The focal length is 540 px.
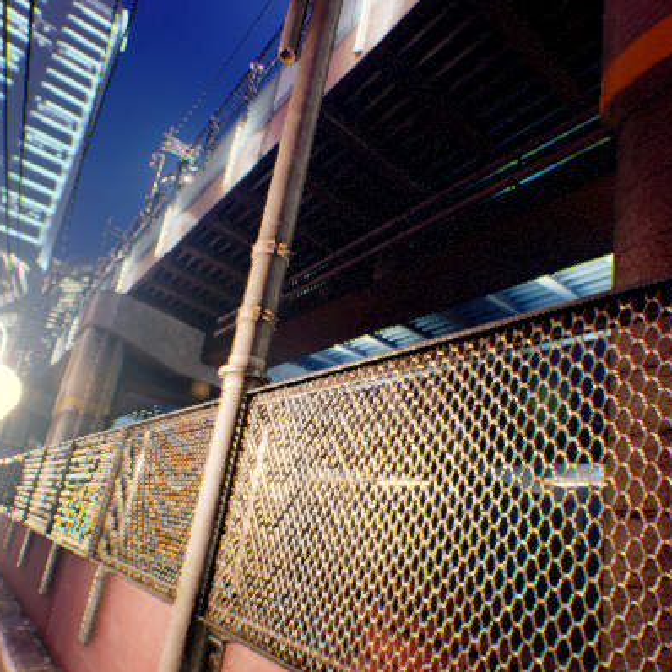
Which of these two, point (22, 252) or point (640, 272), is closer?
point (640, 272)

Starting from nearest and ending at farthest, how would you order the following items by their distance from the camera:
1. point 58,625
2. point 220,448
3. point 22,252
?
point 220,448 → point 58,625 → point 22,252

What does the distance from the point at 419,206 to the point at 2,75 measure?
6390 centimetres

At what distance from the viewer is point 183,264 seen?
58.9ft

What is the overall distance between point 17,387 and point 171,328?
18855 mm

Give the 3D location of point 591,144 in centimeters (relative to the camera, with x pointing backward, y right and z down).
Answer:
(-915, 397, -294)

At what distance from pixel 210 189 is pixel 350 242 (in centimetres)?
407

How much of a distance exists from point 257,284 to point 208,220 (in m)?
12.3

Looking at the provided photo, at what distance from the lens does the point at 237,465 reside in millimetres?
2764

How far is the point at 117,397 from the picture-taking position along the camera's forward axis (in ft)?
67.0

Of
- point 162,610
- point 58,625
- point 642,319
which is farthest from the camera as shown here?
point 58,625

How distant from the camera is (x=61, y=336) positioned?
33.8 metres

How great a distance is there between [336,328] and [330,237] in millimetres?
2788

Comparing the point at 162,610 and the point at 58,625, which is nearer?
the point at 162,610

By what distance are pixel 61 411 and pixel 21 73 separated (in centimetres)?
5566

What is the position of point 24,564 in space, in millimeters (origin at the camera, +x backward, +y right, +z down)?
(-7711, -4824, 3543)

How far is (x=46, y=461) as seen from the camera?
8.06 meters

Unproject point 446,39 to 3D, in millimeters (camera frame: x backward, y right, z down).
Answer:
(-9343, 1719, -4666)

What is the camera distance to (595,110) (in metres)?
9.28

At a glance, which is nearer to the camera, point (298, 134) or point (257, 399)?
point (257, 399)

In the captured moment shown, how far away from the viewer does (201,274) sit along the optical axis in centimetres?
1830

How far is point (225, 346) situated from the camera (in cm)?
1968

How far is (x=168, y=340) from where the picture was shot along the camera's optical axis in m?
20.7
